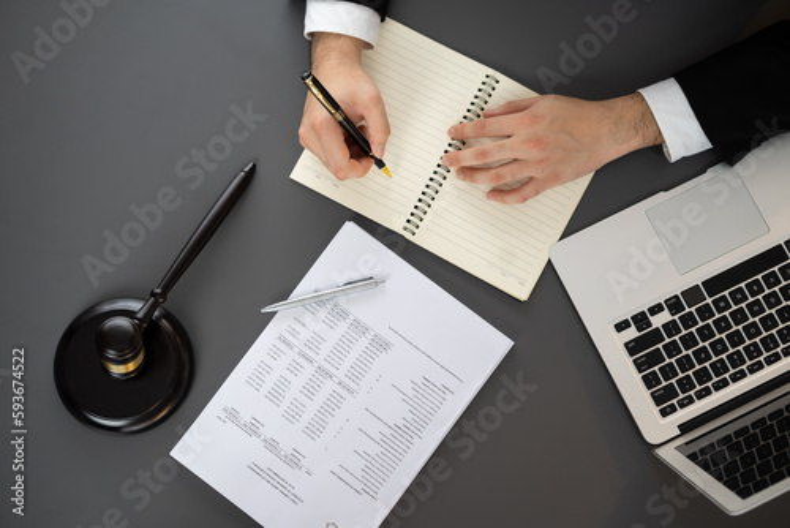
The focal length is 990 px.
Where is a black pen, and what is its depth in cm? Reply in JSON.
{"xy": [342, 117], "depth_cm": 94.8}
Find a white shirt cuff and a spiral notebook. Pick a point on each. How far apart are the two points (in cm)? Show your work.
White shirt cuff: pixel (675, 120), depth ≈ 100.3 cm
Spiral notebook: pixel (436, 187), depth ≈ 102.1 cm
Offset in the image plane ≈ 24.9 cm
Depth offset = 102.1 - 100.3 = 1.8 cm
Straight-line distance = √(offset in the image plane² + depth offset²) = √(24.9² + 1.8²) = 25.0 cm
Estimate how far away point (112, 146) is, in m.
1.026
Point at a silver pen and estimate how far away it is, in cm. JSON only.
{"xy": [326, 294], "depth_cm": 100.3}
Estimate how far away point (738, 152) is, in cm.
100.1
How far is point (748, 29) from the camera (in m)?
1.033
